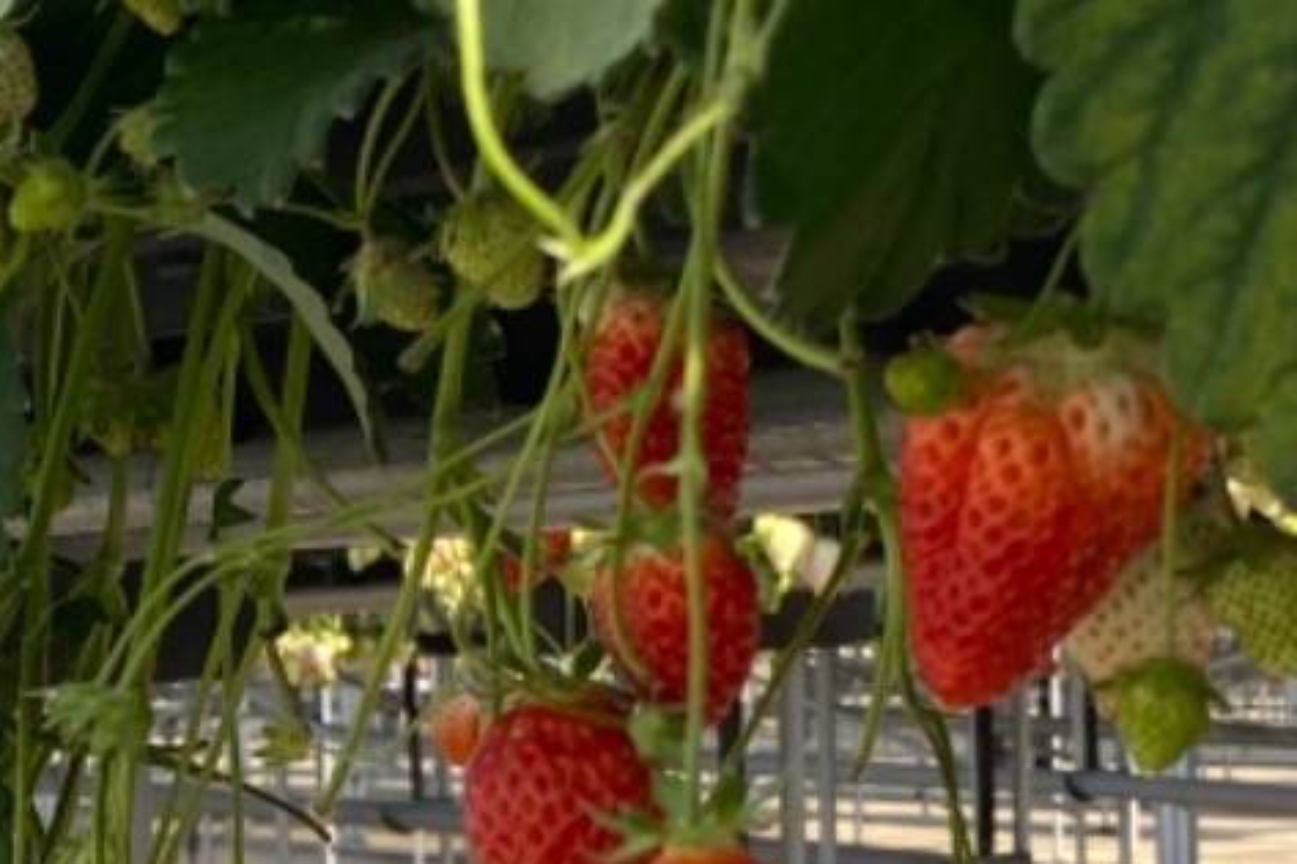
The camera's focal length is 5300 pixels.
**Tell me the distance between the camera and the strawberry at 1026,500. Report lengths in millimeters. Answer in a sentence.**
The strawberry at 1026,500 has a depth from the camera of 704 millimeters.

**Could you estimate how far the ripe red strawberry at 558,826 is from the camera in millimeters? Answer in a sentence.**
Measured from the camera, the ripe red strawberry at 558,826 is 740 millimeters away.

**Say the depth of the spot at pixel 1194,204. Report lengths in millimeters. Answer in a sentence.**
In this image, the depth of the spot at pixel 1194,204 is roughly 645 millimeters.

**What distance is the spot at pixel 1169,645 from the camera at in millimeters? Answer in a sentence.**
Seen from the camera, the spot at pixel 1169,645 lies at a depth of 736 millimeters.

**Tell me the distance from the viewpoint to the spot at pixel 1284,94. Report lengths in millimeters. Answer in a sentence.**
In this image, the depth of the spot at pixel 1284,94 is roughly 641 millimeters.

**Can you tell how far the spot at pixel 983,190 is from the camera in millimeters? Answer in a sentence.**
The camera sees the spot at pixel 983,190 at a depth of 714 millimeters.

